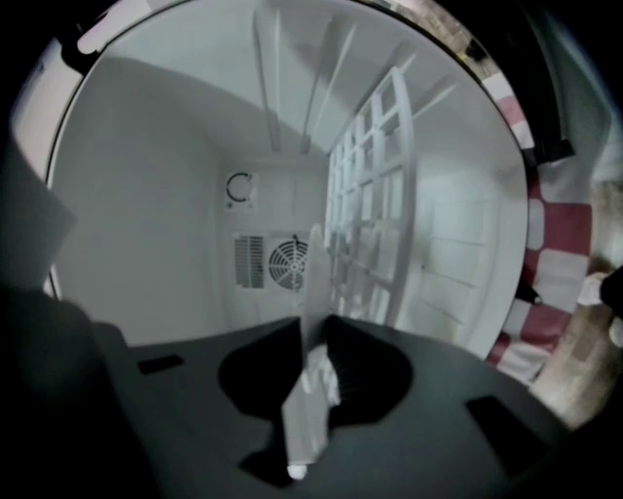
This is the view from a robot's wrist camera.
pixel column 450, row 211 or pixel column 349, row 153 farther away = pixel column 450, row 211
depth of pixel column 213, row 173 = 18.0 cm
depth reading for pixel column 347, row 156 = 13.7 cm
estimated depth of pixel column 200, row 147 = 13.4 cm
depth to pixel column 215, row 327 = 19.6 cm
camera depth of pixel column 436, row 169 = 18.8 cm
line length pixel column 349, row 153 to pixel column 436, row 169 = 18.3 cm
